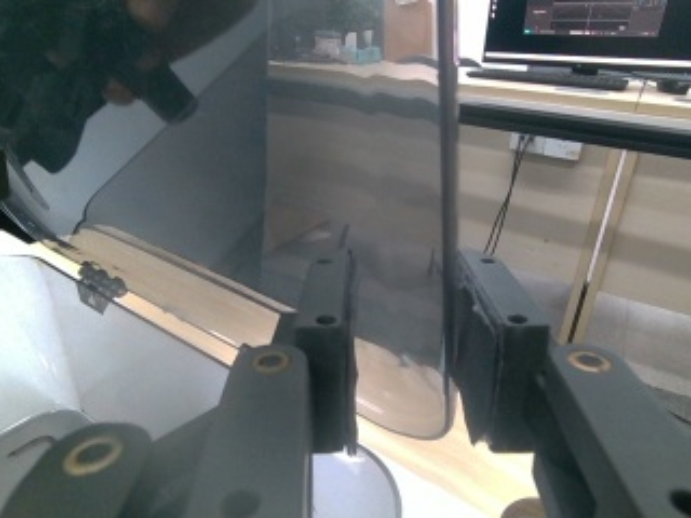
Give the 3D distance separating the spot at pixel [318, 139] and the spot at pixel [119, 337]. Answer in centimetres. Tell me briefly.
~15.7 centimeters
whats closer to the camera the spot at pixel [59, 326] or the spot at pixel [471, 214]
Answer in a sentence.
The nearer one is the spot at pixel [59, 326].
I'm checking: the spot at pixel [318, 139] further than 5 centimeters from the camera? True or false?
true
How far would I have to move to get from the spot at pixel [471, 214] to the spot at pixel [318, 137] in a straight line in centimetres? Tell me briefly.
About 129.6 centimeters.
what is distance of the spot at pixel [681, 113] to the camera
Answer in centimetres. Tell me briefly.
Approximately 97.5 centimeters.
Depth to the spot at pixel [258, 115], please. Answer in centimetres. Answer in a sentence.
That's 11.5 centimeters.
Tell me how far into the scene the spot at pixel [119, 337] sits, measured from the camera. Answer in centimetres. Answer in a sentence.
It's roughly 21.0 centimeters from the lens.
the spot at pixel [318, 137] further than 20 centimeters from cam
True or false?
false
